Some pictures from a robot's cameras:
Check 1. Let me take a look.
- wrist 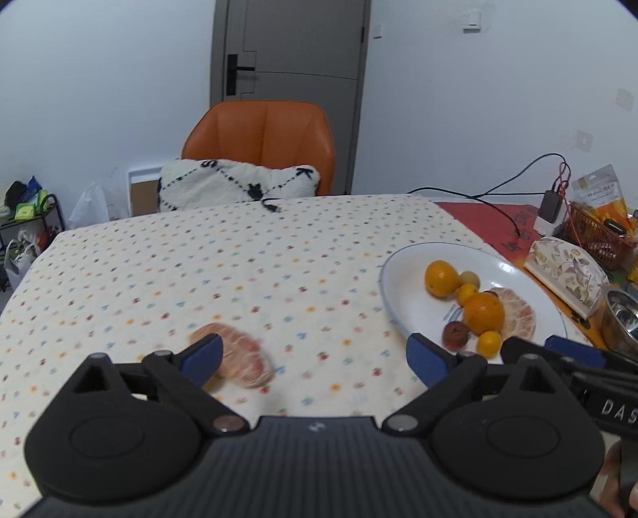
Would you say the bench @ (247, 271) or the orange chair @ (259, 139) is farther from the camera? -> the orange chair
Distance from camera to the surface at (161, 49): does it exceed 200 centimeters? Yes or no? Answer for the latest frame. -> no
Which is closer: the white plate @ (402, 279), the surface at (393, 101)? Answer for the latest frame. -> It looks like the white plate @ (402, 279) is nearer.
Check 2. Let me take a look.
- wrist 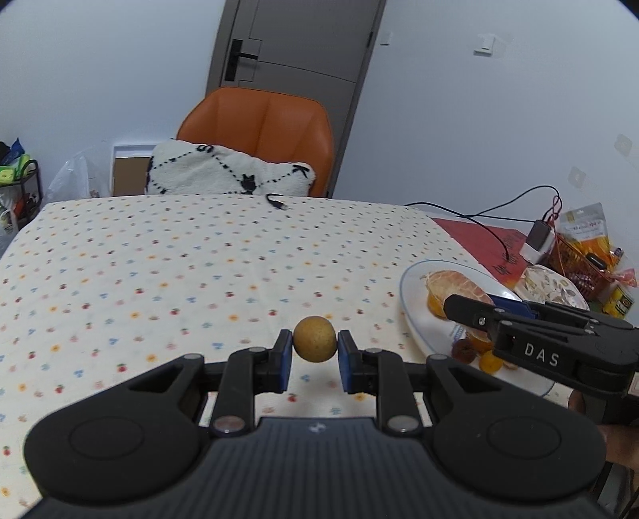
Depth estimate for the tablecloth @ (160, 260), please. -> Somewhere near 28.2 centimeters.
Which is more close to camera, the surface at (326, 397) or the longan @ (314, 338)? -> Should be the longan @ (314, 338).
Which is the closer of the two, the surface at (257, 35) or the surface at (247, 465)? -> The surface at (247, 465) is the nearer one.
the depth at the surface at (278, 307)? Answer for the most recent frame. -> Around 27.0 centimeters.
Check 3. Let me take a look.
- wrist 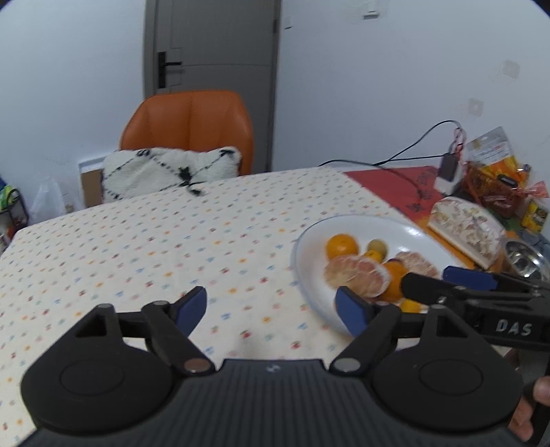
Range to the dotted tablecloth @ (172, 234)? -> About 33.2 centimeters from the camera.
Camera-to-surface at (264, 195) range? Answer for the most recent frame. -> 44.0 centimeters or so.
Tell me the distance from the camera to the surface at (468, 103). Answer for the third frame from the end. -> 88.2 centimeters from the camera.
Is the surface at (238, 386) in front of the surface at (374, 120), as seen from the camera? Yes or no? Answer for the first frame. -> yes
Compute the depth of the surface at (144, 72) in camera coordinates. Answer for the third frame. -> Maybe 114.2 centimeters.
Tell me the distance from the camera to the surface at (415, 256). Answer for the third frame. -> About 27.9 centimeters from the camera.
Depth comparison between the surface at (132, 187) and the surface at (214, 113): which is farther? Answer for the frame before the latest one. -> The farther one is the surface at (132, 187).
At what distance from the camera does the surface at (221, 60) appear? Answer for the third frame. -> The surface at (221, 60) sits about 131.4 centimeters away.
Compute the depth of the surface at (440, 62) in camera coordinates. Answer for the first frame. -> Roughly 94.1 centimeters from the viewpoint.
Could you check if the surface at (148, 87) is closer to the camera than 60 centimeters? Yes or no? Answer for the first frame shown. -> no
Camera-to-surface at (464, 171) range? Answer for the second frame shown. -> About 98.8 centimeters from the camera.
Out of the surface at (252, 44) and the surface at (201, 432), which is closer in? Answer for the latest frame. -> That would be the surface at (201, 432).
